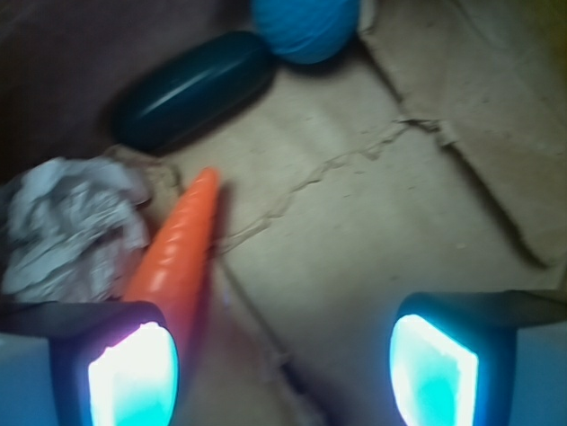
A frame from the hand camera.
Camera-to-point 302,226 range in m? Answer in JSON.
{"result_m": 0.12}
distance camera point 190,31
Answer in m. Answer in JSON.
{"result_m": 0.11}
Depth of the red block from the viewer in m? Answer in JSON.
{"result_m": null}
